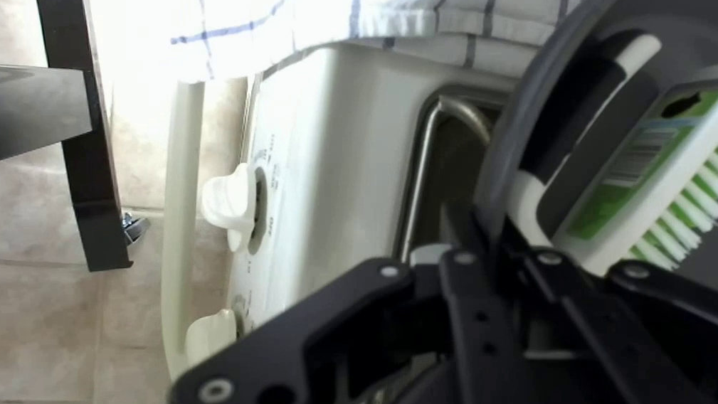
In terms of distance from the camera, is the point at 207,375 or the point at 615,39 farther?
the point at 615,39

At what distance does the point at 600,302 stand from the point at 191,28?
0.946 ft

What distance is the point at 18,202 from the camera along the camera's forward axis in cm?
102.4

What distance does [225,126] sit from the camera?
34.8 centimetres

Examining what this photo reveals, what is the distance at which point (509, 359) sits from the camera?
0.084 m

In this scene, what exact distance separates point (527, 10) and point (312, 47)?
0.099m

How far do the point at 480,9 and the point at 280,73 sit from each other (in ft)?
0.342

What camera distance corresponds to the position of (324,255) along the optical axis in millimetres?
240

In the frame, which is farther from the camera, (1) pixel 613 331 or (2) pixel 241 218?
(2) pixel 241 218

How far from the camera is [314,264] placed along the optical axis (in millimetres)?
240

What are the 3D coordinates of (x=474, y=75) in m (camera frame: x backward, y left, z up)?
(-0.236, -0.053, 0.058)

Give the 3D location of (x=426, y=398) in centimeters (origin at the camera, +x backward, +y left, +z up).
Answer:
(-8.5, -1.1, -3.2)

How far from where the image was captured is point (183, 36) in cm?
31.9

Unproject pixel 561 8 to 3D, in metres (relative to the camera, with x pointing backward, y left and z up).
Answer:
(-0.236, -0.093, 0.090)

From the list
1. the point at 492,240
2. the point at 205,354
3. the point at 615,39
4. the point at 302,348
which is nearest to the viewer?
the point at 302,348

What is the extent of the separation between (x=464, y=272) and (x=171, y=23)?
27.3cm

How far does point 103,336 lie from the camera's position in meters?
1.110

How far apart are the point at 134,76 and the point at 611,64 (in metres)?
0.953

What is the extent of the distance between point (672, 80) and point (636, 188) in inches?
1.85

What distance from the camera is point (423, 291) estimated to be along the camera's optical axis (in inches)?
4.84

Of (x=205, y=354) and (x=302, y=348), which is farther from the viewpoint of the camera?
(x=205, y=354)

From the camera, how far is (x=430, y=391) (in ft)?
0.285

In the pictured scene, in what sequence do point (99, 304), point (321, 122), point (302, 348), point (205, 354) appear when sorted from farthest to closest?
point (99, 304)
point (205, 354)
point (321, 122)
point (302, 348)
